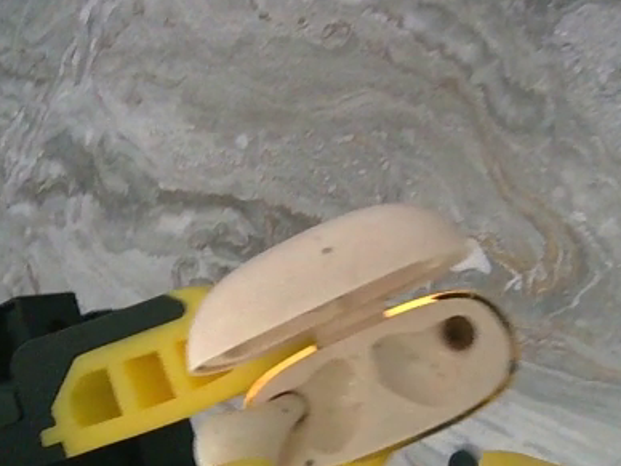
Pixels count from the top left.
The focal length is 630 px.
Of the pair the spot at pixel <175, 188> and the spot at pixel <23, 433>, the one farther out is the spot at pixel <175, 188>.
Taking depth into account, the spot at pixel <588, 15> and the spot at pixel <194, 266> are 28.7 cm apart.
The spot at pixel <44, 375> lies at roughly 14.3 cm from the camera.
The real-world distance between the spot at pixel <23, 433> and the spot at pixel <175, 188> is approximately 32.4 cm.
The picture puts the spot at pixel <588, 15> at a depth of 28.0 cm.
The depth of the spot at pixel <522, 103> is 29.7 cm.
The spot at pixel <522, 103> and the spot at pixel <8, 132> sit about 50.0 cm from each other.
